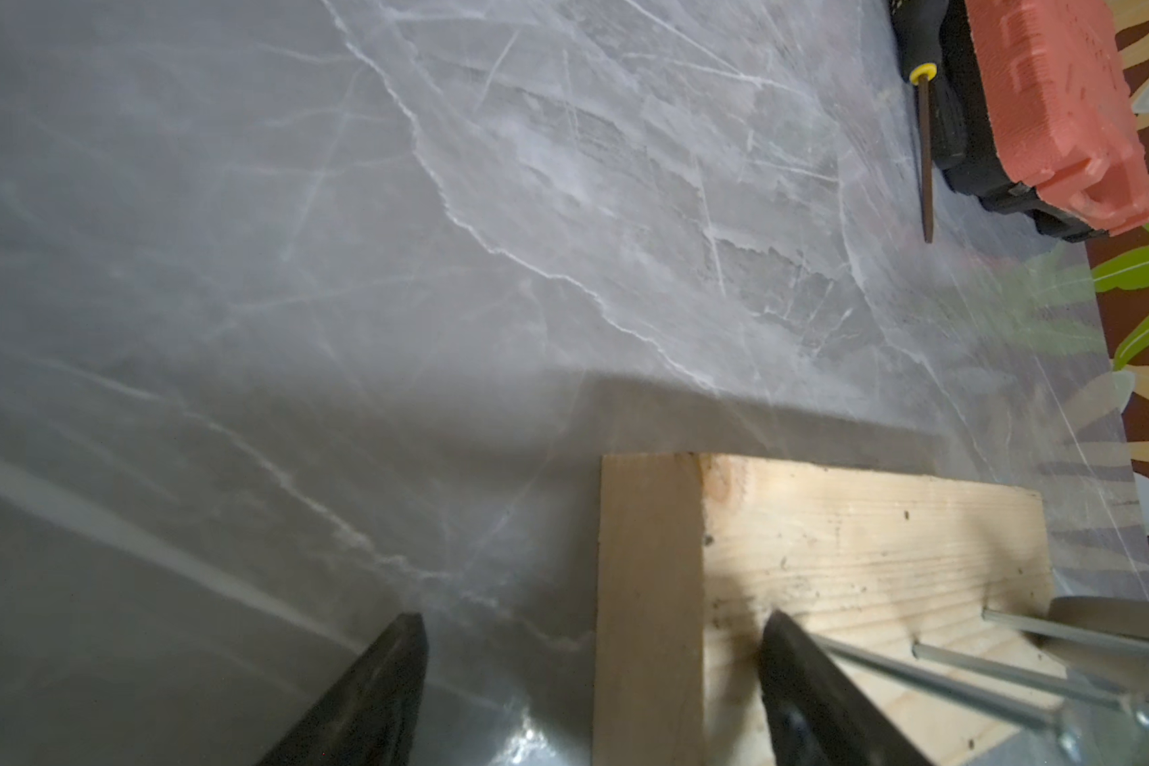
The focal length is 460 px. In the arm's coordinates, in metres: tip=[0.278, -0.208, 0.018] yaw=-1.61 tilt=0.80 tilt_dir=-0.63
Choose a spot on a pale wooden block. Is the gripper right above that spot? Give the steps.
Pale wooden block: pixel (884, 555)
Spot straight below the gripper: (541, 614)
Offset right in the picture ≈ 0.087 m
Offset up in the picture ≈ 0.011 m
Picture right, in the arm's axes = (cos(yaw), sin(yaw)) = (cos(-1.61), sin(-1.61)) = (-0.039, -0.999)
Picture up, in the arm's axes = (-sin(yaw), cos(yaw)) = (0.999, -0.039)
Move = offset right × picture right + offset up × picture up = 0.087 × (-0.039, -0.999) + 0.011 × (0.999, -0.039) = (0.008, -0.087) m
Goal = tip + move = (0.278, -0.208) + (0.008, -0.087) = (0.286, -0.295) m
Distance to move = √(0.008² + (-0.087)²) = 0.087 m
Lined up (within 0.02 m)? 0.087 ≥ 0.02, so no
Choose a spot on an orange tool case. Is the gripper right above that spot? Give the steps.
Orange tool case: pixel (1051, 161)
Spot straight below the gripper: (541, 614)
Offset right in the picture ≈ 0.299 m
Offset up in the picture ≈ 0.198 m
Picture right, in the arm's axes = (cos(yaw), sin(yaw)) = (cos(-1.61), sin(-1.61)) = (-0.039, -0.999)
Picture up, in the arm's axes = (-sin(yaw), cos(yaw)) = (0.999, -0.039)
Move = offset right × picture right + offset up × picture up = 0.299 × (-0.039, -0.999) + 0.198 × (0.999, -0.039) = (0.186, -0.306) m
Goal = tip + move = (0.278, -0.208) + (0.186, -0.306) = (0.464, -0.514) m
Distance to move = √(0.186² + (-0.306)²) = 0.358 m
Lined up (within 0.02 m)? 0.358 ≥ 0.02, so no
